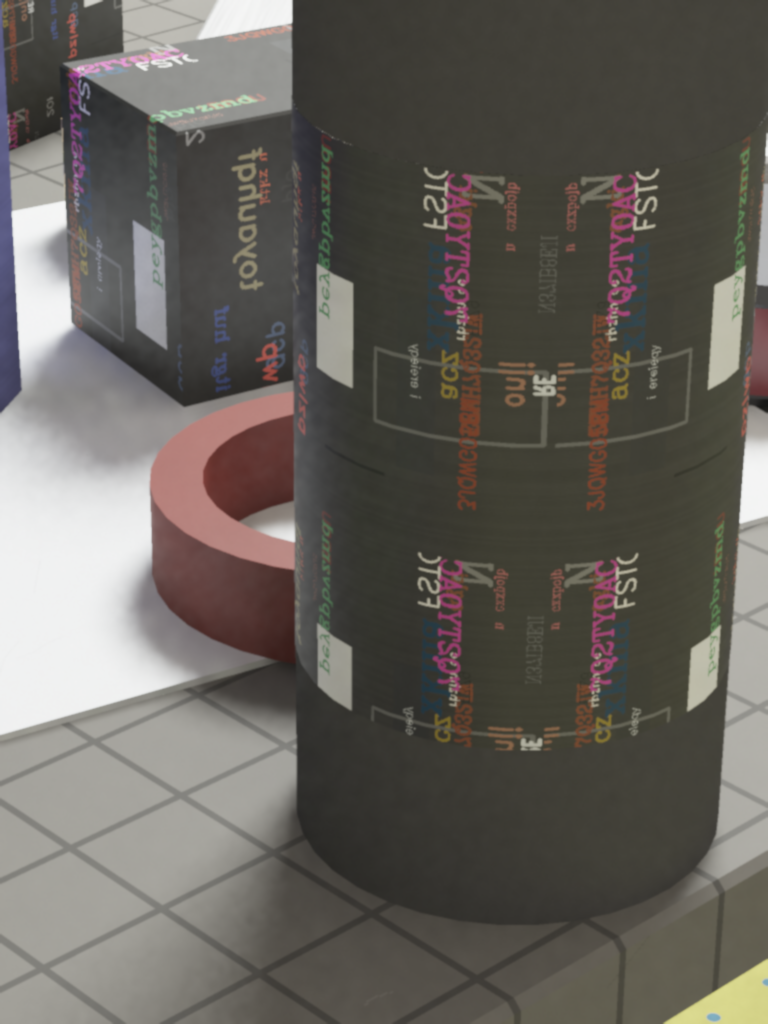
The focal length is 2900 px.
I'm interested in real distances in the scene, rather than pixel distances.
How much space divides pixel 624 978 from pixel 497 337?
0.137m

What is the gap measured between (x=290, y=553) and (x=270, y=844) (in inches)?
3.25

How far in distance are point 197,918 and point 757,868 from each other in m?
0.114

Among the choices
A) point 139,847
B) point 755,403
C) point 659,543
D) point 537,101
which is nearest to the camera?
point 537,101

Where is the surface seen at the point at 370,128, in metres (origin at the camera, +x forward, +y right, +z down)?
(0.504, -0.002, -0.067)

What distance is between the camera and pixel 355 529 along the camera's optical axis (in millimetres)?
542

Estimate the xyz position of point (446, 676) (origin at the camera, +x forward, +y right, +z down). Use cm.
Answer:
(54.4, 1.2, 3.1)

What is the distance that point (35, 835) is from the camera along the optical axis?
593 millimetres

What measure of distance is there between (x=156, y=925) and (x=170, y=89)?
0.282 metres

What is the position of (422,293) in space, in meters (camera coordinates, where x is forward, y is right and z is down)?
(0.511, 0.007, -0.039)

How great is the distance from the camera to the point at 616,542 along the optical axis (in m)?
0.532

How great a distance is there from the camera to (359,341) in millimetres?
524

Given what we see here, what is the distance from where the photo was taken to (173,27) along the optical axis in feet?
3.546

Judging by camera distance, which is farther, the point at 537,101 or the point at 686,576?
the point at 686,576

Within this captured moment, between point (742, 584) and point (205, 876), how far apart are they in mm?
174

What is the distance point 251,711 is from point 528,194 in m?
0.180

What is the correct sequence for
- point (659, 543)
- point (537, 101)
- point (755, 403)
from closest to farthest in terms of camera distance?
point (537, 101) < point (659, 543) < point (755, 403)

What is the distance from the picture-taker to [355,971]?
55.2cm

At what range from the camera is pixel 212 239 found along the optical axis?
758mm

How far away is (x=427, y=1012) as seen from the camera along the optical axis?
1.775ft

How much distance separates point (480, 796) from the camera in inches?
21.80

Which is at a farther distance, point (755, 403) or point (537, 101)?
point (755, 403)
